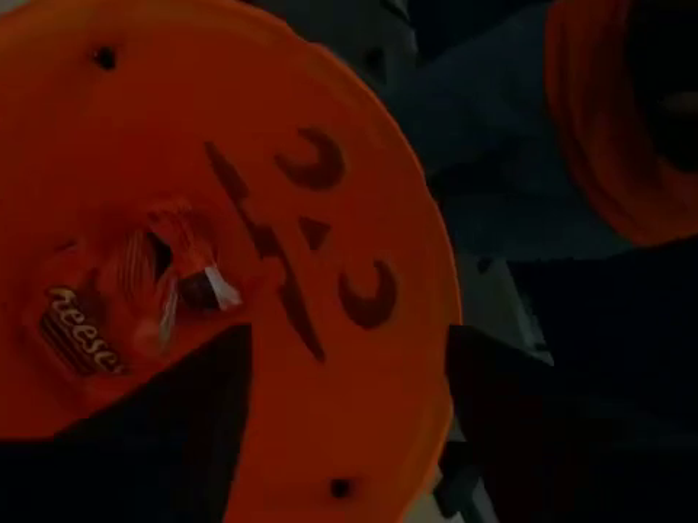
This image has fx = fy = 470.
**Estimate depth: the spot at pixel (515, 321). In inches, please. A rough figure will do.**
98 inches

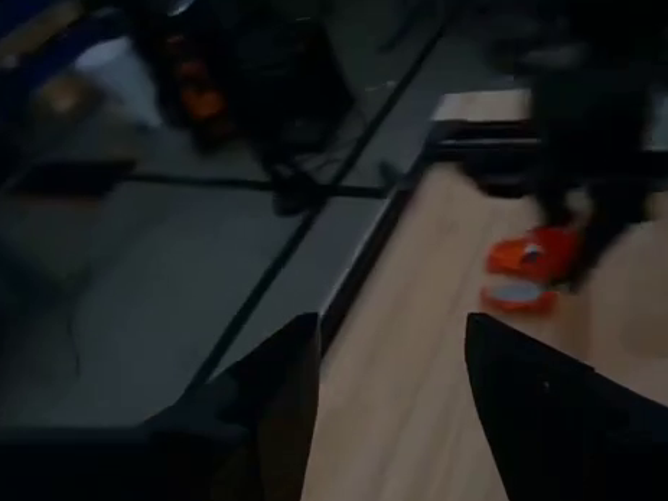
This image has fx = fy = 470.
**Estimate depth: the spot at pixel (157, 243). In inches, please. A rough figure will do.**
102 inches

